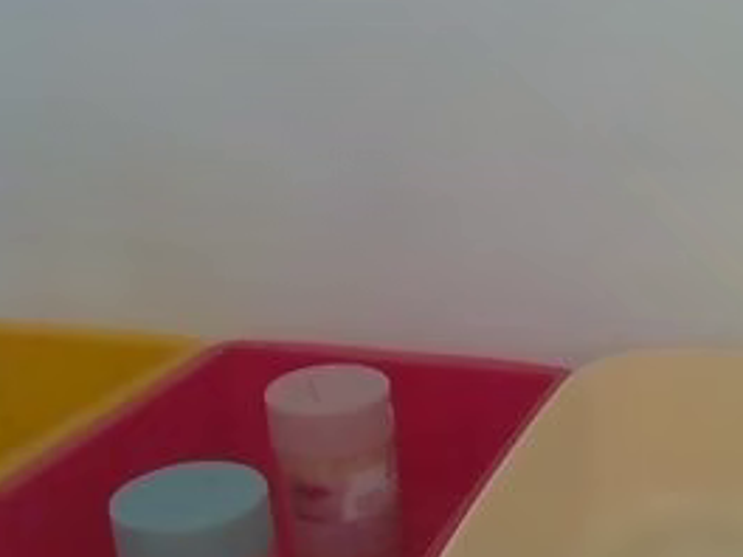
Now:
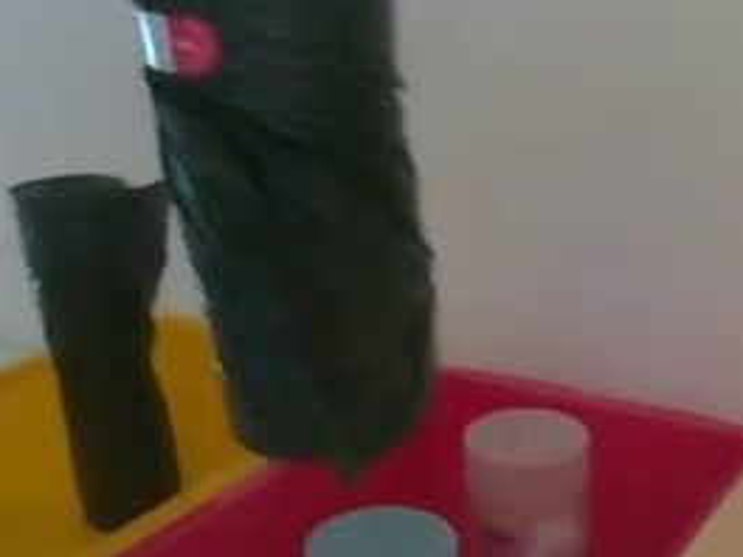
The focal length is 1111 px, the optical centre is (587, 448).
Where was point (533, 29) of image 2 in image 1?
out of view
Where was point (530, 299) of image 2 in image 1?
[319, 262]
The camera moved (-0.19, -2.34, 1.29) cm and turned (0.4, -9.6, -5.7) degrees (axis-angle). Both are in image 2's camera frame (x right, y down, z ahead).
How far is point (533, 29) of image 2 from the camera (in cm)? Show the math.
Same point in image 1: out of view, so can't triangulate
Depth ≈ 50.5 cm
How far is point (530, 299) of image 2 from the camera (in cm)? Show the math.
Same point in image 1: (319, 262)
Lens distortion: small
With the camera's turn undone = (319, 262) rotated by (-0.4, 9.6, 5.7) degrees = (529, 258)
Disparity in y = 258 - 299 = -41 px
Pixels from centre = 258 - 448 = -190 px
Depth = (focal length × move down - pixels from centre × move ahead) / disparity = (1111 × (-2.34) - (-190) × 1.29) / (-41) = (-2599.74 - (-245.1)) / (-41) = -2354.64 / (-41) = 57.4 cm
